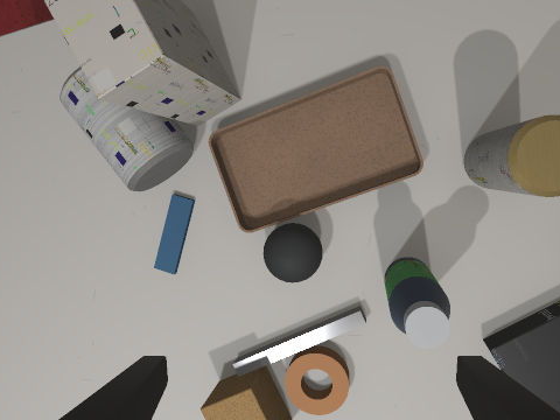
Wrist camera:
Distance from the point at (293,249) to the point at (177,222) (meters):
0.14
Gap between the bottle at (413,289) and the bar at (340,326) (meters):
0.03
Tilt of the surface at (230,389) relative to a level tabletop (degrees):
90
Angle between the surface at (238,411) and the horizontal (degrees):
0
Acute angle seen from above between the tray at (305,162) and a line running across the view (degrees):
20
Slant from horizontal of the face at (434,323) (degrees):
0
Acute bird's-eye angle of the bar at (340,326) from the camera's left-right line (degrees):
26
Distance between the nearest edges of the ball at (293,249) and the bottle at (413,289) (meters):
0.06
